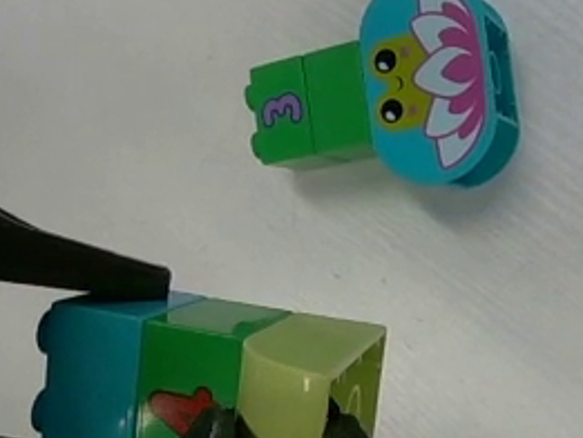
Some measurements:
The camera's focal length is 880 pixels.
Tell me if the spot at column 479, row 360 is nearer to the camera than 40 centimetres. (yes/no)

Yes.

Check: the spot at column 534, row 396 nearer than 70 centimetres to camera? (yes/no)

Yes.

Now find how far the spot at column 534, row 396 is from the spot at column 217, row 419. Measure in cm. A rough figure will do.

~17 centimetres

